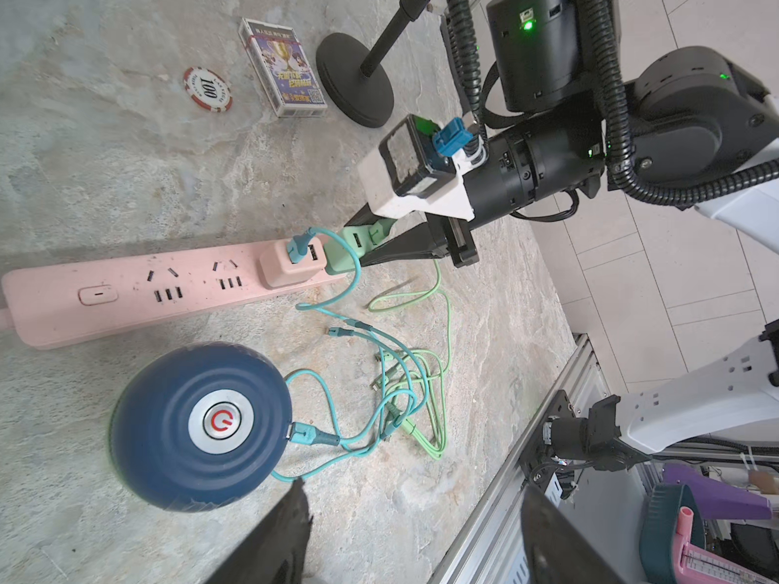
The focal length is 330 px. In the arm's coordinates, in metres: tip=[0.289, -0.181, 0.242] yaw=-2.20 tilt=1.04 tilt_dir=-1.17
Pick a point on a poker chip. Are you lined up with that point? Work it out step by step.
Poker chip: pixel (205, 87)
Where the gripper would land, going straight down: (272, 472)
Error right in the picture ≈ -0.073 m
Error up in the picture ≈ 0.307 m
Picture right, in the arm's axes = (cos(yaw), sin(yaw)) = (cos(-2.20), sin(-2.20)) = (-0.589, -0.808)
Picture up, in the arm's axes = (-sin(yaw), cos(yaw)) = (0.808, -0.589)
Move = error right × picture right + error up × picture up = -0.073 × (-0.589, -0.808) + 0.307 × (0.808, -0.589) = (0.291, -0.122) m
Goal = tip + move = (0.289, -0.181) + (0.291, -0.122) = (0.580, -0.303) m
Length of the move = √(0.291² + (-0.122)²) = 0.316 m
Lined up (within 0.02 m)? 0.316 ≥ 0.02, so no
